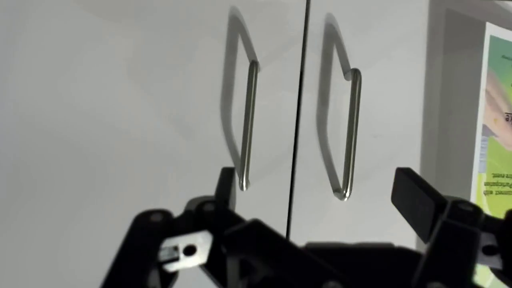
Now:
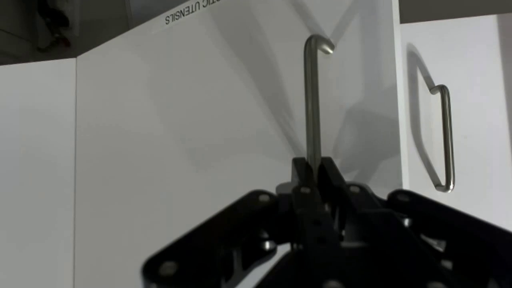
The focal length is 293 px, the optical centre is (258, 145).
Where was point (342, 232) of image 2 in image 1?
on the gripper
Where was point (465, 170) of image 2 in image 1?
[368, 176]
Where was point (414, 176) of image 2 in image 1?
[313, 179]
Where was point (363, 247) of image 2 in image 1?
on the gripper
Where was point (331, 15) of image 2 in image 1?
out of view
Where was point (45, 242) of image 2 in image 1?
out of view
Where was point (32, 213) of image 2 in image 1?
out of view
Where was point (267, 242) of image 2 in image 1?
on the gripper
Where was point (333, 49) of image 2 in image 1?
out of view
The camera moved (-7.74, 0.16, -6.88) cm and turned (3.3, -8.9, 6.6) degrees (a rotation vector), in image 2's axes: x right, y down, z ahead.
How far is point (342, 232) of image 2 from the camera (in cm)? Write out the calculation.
Match in image 1: it moves with the camera, so can't triangulate
Depth ≈ 12.5 cm
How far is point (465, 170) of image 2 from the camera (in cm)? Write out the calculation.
Match in image 1: (368, 176)
Lens distortion: small
Corrected for the turn = (368, 176) rotated by (-3.3, 8.9, -6.6) degrees = (429, 179)
Shift in x = 429 − 465 = -36 px
Pixels from centre = 429 − 258 = 171 px
Depth = (focal length × move right − pixels from centre × move ahead) / shift = (293 × (-7.74) − 171 × (-6.88)) / (-36) = (-2267.82 − (-1176.48)) / (-36) = -1091.34 / (-36) = 30.3 cm
